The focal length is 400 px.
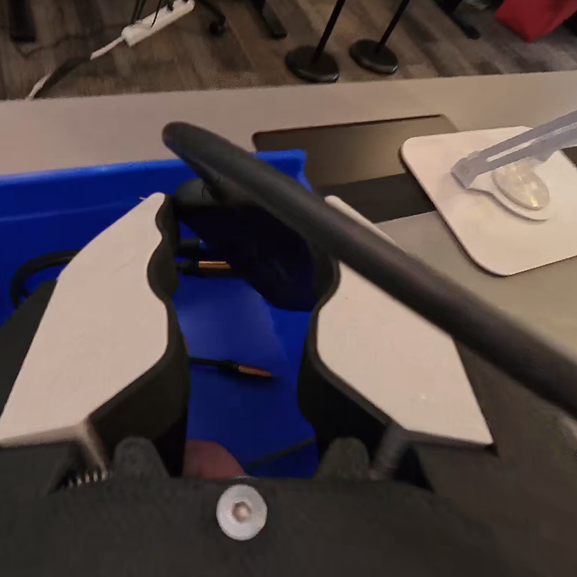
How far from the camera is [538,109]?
54.7 centimetres

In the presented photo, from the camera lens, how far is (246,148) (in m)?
0.356

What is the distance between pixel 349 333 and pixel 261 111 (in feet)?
1.170

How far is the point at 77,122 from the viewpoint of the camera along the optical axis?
307 mm

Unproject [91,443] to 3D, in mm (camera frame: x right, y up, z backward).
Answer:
(-31, -23, -63)

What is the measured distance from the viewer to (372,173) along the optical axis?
0.392 m

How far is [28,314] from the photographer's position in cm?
7.8

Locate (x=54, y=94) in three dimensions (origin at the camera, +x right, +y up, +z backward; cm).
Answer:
(-77.5, 64.4, -116.9)

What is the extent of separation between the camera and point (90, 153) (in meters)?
0.298

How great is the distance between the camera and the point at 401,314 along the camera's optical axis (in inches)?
3.40

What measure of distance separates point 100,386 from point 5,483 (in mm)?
17

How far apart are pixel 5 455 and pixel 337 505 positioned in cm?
4.7

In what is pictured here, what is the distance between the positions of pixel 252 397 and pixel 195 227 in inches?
6.14

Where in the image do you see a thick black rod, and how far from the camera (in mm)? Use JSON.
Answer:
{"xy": [438, 283], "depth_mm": 62}

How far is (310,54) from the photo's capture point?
166.0 centimetres

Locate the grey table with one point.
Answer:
(541, 325)
